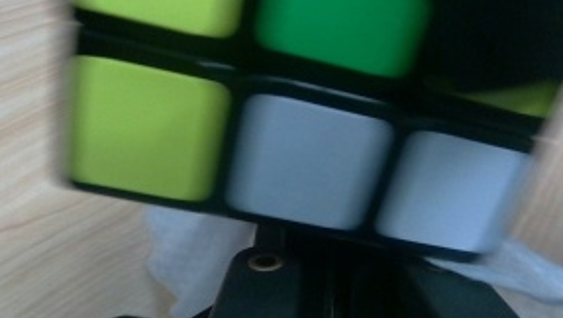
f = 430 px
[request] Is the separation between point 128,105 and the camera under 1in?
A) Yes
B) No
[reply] B) No
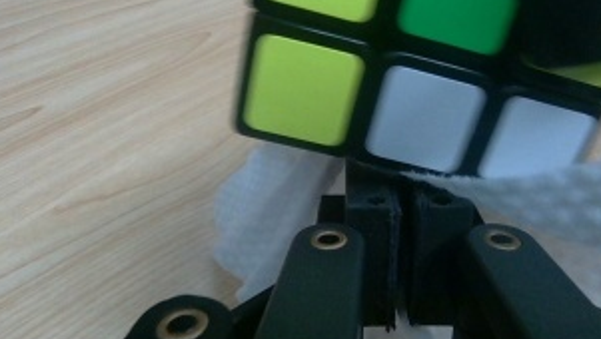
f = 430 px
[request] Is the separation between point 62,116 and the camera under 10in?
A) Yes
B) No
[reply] A) Yes
